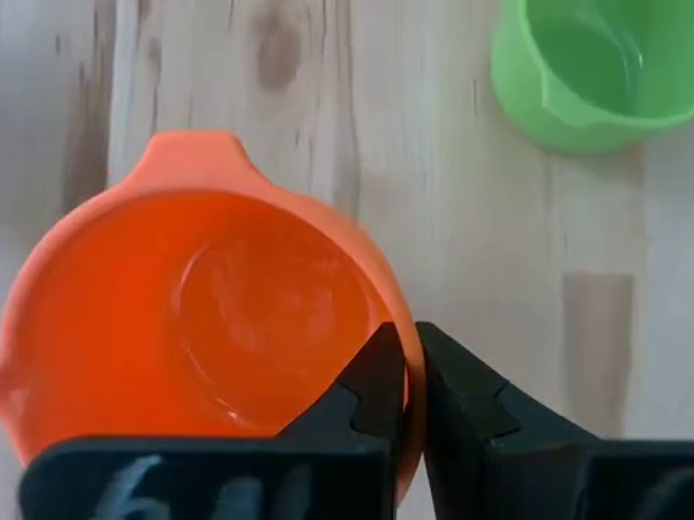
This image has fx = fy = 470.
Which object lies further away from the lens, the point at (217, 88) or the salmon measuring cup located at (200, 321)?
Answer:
the point at (217, 88)
